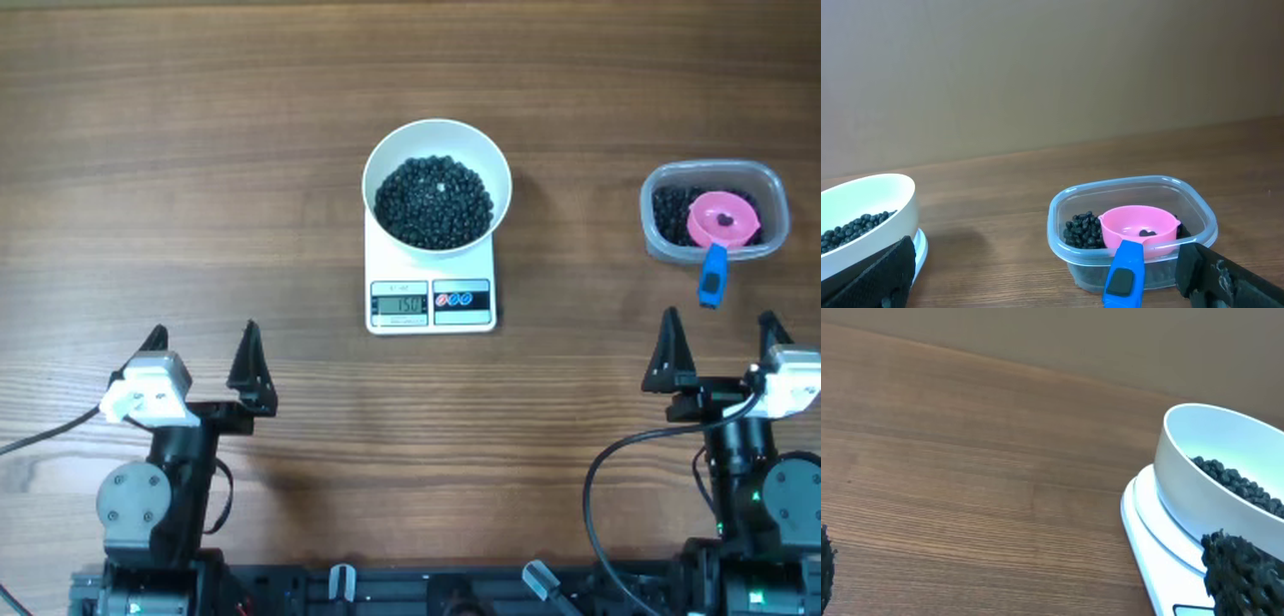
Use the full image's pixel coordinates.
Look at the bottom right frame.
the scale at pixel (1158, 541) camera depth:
0.32m
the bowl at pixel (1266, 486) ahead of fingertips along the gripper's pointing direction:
0.25m
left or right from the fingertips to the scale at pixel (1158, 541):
Right
